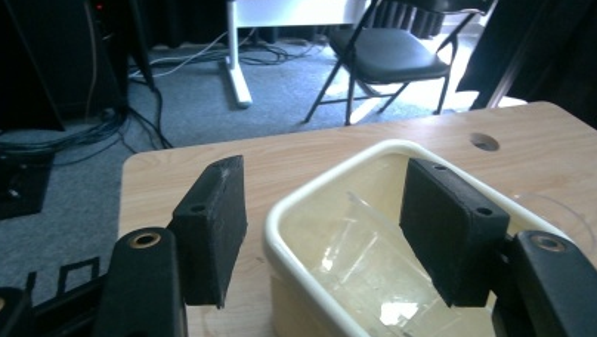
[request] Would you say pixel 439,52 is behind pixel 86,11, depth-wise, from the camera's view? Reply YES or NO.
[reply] YES
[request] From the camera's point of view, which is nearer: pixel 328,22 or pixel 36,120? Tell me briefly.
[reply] Between pixel 328,22 and pixel 36,120, the one that comes first in depth is pixel 36,120.
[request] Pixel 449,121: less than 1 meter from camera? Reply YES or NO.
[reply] YES
